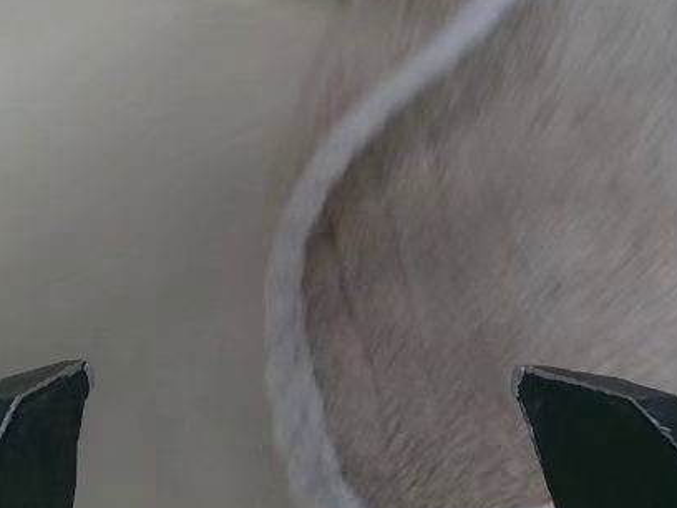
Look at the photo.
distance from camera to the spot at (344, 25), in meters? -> Approx. 0.148 m.
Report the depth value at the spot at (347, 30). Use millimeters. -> Approx. 148 mm.
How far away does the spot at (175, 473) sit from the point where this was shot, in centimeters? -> Approx. 10.6 cm.
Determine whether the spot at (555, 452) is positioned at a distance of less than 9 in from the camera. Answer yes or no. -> Yes.
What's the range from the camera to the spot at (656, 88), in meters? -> Approx. 0.154 m.
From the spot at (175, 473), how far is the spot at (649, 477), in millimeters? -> Approx. 70 mm.
